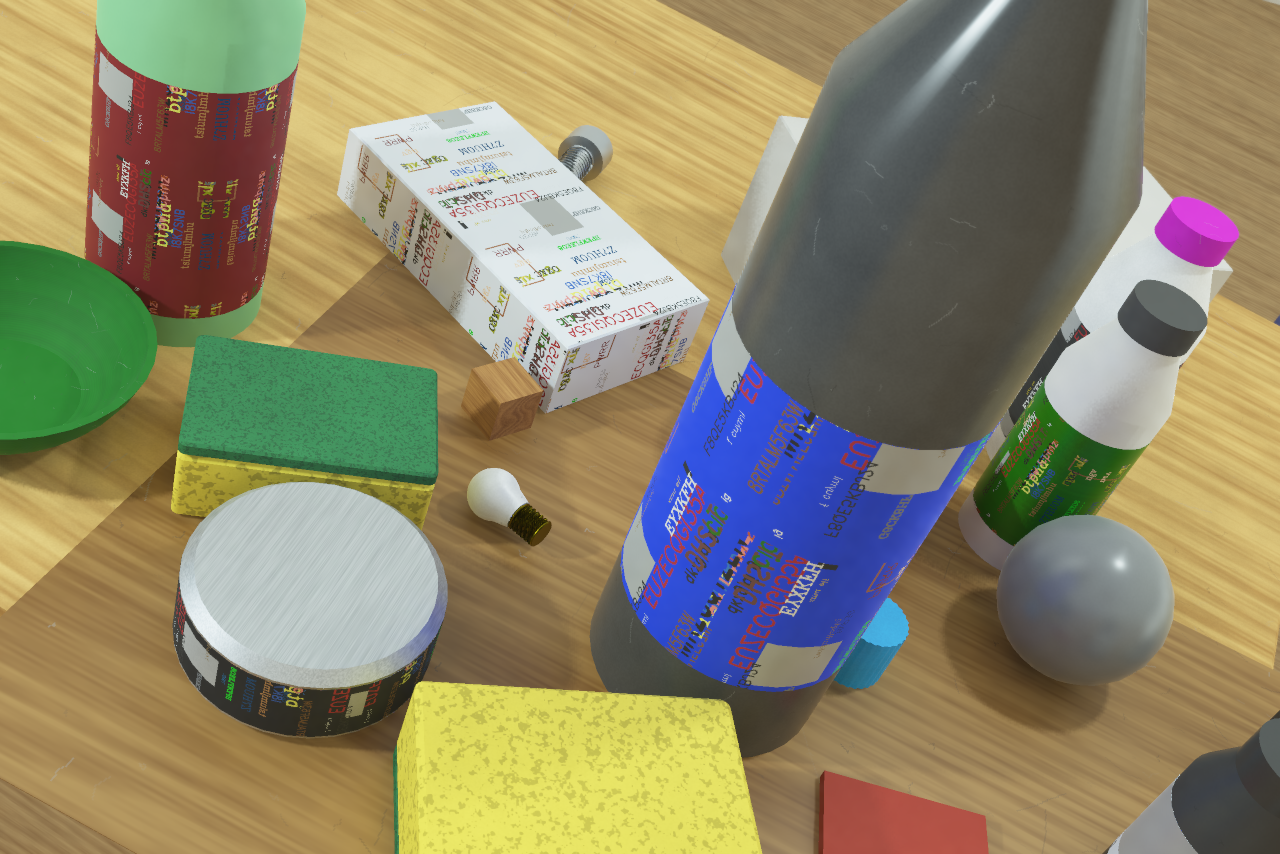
What is the true 3D distance from the can seen at (307, 609) to the bulb seen at (506, 505) (millimetres)? Format: JSON
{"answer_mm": 104}

How far from the bottle seen at (1085, 422) is the point at (1067, 390) (millimetres)? Format: JSON
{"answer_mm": 14}

Estimate the extra distance from the camera to the bottle seen at (1085, 422) compared with the point at (914, 307). Give it in millimetres. Format: JSON
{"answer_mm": 193}

Not the pixel distance, the real one: how far is the point at (765, 732) from the bolt seen at (586, 152) (millimetres)? Format: JSON
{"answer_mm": 340}

What's the camera depth reading for the bulb seen at (506, 505) (millimetres)? Format: JSON
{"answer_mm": 528}

how much farther is the point at (1067, 390) compared to the point at (187, 776)
Give it in millimetres. Format: JSON
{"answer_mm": 128}

